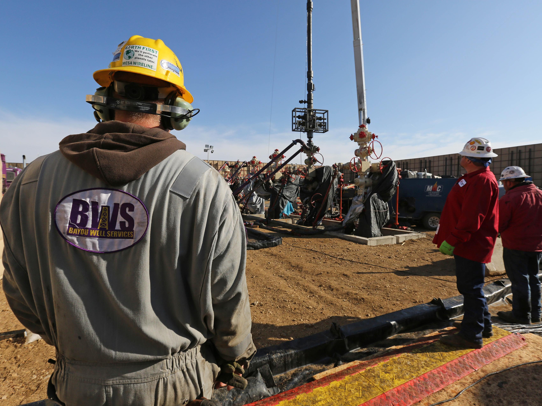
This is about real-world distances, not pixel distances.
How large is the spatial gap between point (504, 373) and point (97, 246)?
9.93ft

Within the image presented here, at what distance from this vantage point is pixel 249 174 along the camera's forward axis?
44.6 feet

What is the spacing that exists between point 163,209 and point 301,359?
216 cm

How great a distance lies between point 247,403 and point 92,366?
124 centimetres

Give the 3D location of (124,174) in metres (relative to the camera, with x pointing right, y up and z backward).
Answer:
(-0.48, 0.09, -0.93)

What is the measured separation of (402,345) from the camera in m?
2.78

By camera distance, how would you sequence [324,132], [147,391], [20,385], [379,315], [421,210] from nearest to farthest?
[147,391]
[20,385]
[379,315]
[421,210]
[324,132]

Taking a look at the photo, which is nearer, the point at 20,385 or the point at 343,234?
the point at 20,385

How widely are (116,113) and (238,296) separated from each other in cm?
93

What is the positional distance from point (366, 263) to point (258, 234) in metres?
3.56

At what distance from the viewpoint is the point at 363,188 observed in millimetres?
8714

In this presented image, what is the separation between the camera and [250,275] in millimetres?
5420

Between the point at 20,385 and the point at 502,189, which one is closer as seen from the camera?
the point at 20,385

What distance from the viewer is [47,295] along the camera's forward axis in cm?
104

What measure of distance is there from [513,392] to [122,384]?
263cm

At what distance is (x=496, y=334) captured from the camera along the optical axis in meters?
2.82

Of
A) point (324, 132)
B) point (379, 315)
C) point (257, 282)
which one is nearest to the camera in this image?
point (379, 315)

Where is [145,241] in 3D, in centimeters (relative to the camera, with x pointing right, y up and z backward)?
(-43, -13, -97)

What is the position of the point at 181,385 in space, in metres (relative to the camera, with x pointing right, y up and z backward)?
(-0.33, -0.68, -1.05)

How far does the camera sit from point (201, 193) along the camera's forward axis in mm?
1020

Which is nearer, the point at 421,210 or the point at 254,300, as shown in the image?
the point at 254,300

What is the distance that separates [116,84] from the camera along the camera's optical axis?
3.94 ft

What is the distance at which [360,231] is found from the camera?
8650 mm
